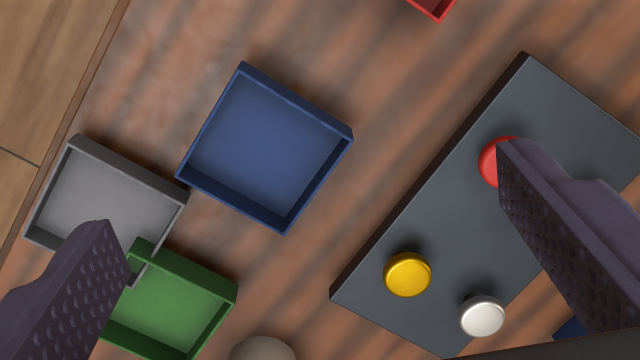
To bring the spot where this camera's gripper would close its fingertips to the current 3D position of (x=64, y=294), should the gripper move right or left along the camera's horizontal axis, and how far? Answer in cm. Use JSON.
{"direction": "left", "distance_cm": 5.5}

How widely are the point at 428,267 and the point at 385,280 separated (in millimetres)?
36

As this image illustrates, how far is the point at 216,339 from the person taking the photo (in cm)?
52.0

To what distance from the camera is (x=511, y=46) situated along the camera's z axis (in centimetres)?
40.1

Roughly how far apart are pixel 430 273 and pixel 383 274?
0.038 m

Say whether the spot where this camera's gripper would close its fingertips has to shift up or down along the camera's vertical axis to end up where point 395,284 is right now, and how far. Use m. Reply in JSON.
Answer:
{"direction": "down", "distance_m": 0.076}

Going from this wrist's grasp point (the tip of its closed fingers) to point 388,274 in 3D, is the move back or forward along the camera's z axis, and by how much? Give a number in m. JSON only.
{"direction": "forward", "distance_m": 0.270}

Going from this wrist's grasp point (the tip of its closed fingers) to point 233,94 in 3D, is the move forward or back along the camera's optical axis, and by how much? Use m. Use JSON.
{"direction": "forward", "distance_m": 0.247}

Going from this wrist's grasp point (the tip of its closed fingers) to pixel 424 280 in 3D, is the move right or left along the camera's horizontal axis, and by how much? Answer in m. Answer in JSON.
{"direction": "right", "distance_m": 0.089}

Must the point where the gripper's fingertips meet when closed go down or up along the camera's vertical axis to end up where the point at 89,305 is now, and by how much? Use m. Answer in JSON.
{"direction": "down", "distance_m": 0.023}

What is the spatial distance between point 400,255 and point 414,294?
0.120ft

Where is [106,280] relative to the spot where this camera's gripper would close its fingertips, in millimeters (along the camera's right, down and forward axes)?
(-54, 19, -9)

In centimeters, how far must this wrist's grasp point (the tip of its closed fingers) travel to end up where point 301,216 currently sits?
31.0

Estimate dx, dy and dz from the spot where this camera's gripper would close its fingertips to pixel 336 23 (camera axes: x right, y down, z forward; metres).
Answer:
(0.017, -0.125, 0.238)

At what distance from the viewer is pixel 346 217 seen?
463 mm

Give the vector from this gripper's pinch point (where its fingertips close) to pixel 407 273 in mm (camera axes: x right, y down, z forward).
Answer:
(75, 66, 269)

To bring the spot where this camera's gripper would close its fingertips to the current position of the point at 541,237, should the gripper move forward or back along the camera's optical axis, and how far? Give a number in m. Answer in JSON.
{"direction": "back", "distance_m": 0.034}

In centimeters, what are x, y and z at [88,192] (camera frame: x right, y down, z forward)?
(-19.1, 1.0, 43.3)

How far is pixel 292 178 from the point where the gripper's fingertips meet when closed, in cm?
27.9

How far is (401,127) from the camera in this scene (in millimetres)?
427
